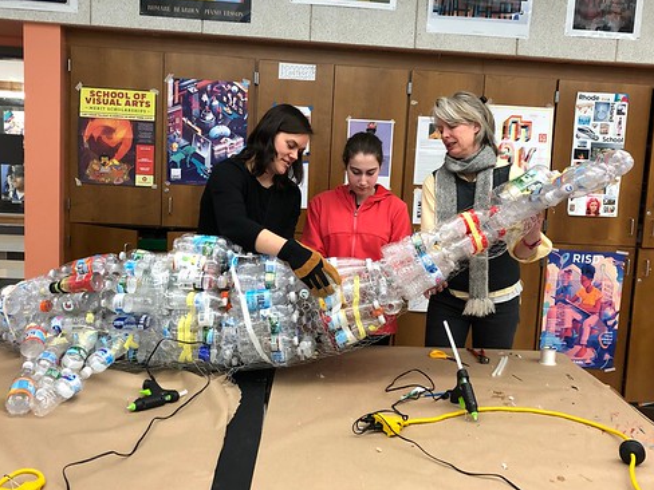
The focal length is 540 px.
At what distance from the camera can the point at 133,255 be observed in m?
1.69

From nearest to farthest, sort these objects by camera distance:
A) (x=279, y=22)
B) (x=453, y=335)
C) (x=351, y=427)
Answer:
(x=351, y=427), (x=453, y=335), (x=279, y=22)

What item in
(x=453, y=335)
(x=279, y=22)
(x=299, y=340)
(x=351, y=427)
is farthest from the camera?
(x=279, y=22)

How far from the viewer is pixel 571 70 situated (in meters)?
3.15

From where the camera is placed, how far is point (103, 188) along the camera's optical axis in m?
3.03

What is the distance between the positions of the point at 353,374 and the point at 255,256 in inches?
18.5

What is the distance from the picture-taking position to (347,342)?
153 centimetres

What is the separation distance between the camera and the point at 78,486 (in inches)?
40.5

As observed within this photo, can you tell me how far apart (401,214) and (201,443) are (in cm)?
122

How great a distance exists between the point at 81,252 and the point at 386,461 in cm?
247

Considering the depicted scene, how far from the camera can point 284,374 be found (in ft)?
5.41

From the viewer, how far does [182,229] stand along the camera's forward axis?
10.3 ft

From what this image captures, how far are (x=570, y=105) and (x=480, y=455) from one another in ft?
8.30

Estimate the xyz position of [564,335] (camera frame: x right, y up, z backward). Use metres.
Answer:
(1.41, -0.54, -3.23)

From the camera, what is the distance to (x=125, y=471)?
109 centimetres

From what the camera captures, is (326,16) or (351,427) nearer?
(351,427)

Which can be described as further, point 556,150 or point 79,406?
point 556,150

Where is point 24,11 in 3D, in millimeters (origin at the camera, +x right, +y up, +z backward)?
(-1579, 1222, -2857)

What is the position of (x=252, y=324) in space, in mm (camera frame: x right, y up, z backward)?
(-210, -225, -1537)

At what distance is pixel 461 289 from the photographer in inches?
75.0

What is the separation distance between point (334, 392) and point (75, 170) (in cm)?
222

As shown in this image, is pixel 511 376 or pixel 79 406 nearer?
pixel 79 406

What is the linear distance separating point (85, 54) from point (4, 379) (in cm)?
206
